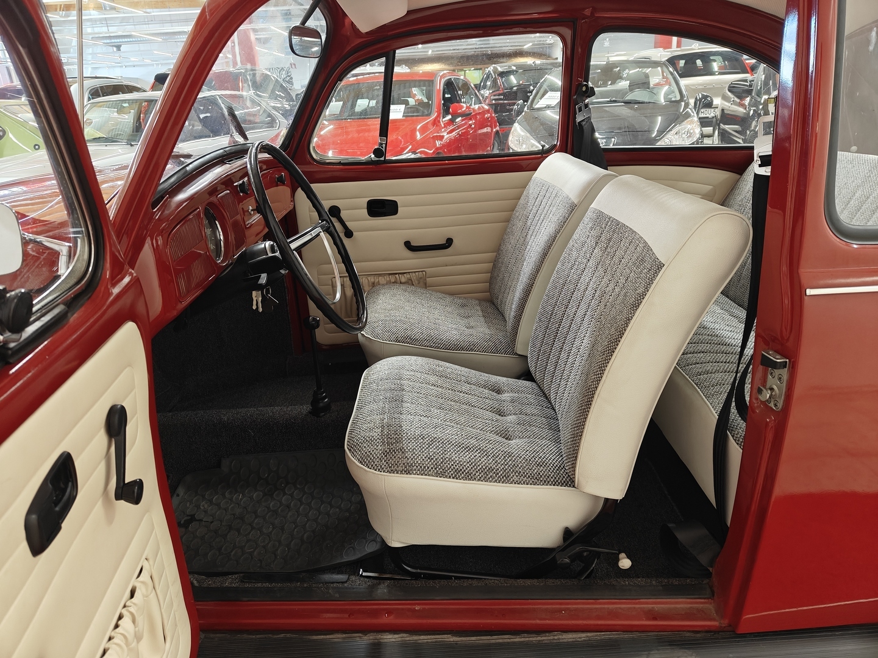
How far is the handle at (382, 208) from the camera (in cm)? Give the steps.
Opposite edges: (366, 207), (398, 207)
Physical size ≈ 10.8 cm
Apparent size = 398 - 366 = 32 px
Focal length ≈ 610 px
Depth = focal length * physical size / apparent size = 610 * 10.8 / 32 = 205.9 cm
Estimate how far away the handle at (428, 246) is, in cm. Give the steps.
Opposite edges: (404, 246), (453, 242)
Physical size ≈ 16.6 cm
Apparent size = sqrt((453 - 404)^2 + (246 - 242)^2) = 49 px
Depth = focal length * physical size / apparent size = 610 * 16.6 / 49 = 206.7 cm
